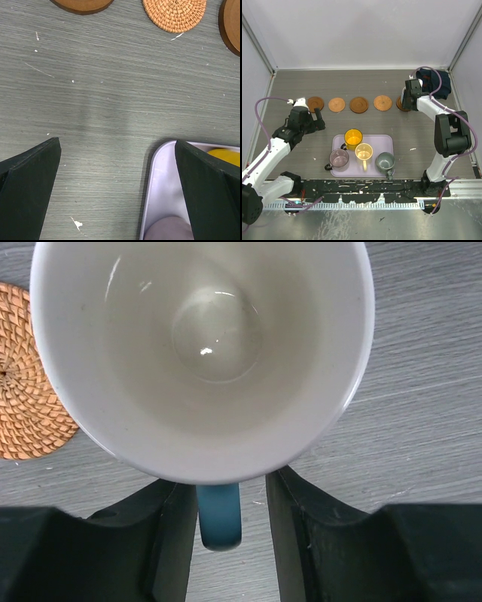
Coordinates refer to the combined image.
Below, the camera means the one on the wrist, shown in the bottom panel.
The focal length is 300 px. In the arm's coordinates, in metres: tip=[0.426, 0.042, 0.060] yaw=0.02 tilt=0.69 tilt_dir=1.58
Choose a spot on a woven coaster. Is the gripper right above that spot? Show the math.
Woven coaster: pixel (27, 384)
Going straight down, the gripper lands at: (232, 460)
Error right in the image ≈ -0.125 m
Error up in the image ≈ 0.037 m
Image right, in the arm's axes = (cos(yaw), sin(yaw)) = (cos(0.02), sin(0.02)) = (1.000, 0.020)
Image up, in the arm's axes = (-sin(yaw), cos(yaw)) = (-0.020, 1.000)
Move = error right × image right + error up × image up = -0.125 × (1.000, 0.020) + 0.037 × (-0.020, 1.000) = (-0.126, 0.034) m
New position = tip + move = (0.426, 0.042) + (-0.126, 0.034) = (0.300, 0.076) m
Length of the move = √((-0.126)² + 0.034²) = 0.131 m
Lined up (within 0.02 m)? 0.131 ≥ 0.02, so no
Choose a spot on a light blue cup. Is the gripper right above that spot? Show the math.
Light blue cup: pixel (202, 355)
Going straight down, the gripper lands at: (232, 460)
Error right in the image ≈ -0.016 m
Error up in the image ≈ 0.053 m
Image right, in the arm's axes = (cos(yaw), sin(yaw)) = (cos(0.02), sin(0.02)) = (1.000, 0.020)
Image up, in the arm's axes = (-sin(yaw), cos(yaw)) = (-0.020, 1.000)
Move = error right × image right + error up × image up = -0.016 × (1.000, 0.020) + 0.053 × (-0.020, 1.000) = (-0.017, 0.053) m
New position = tip + move = (0.426, 0.042) + (-0.017, 0.053) = (0.409, 0.095) m
Length of the move = √((-0.017)² + 0.053²) = 0.056 m
Lined up (within 0.02 m)? 0.056 ≥ 0.02, so no
